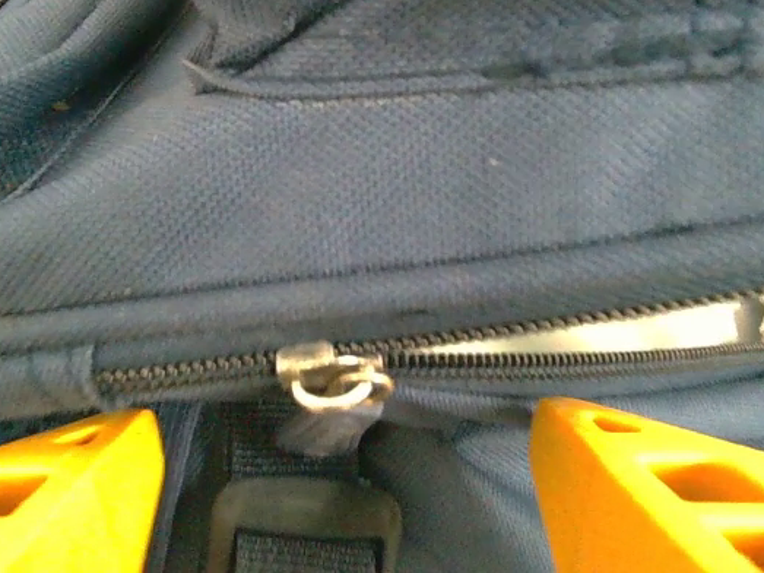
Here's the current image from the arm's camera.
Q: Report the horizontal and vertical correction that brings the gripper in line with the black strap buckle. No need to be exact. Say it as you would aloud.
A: Five millimetres left, twenty-one millimetres down.
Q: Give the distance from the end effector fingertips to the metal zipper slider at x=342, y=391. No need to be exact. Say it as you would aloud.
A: Twelve millimetres.
